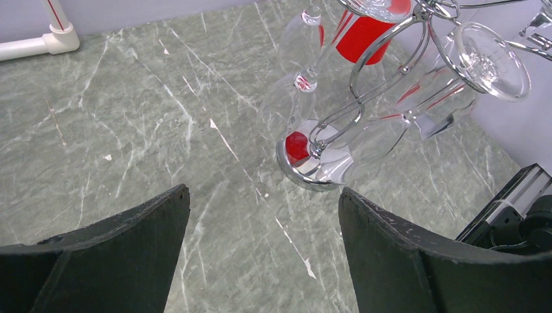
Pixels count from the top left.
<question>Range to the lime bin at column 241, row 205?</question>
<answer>No lime bin in view.</answer>
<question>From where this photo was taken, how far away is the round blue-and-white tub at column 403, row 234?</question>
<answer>No round blue-and-white tub visible.</answer>
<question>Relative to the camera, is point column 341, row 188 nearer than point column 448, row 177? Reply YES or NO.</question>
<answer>YES.</answer>
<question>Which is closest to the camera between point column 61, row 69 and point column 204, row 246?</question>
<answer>Point column 204, row 246.</answer>
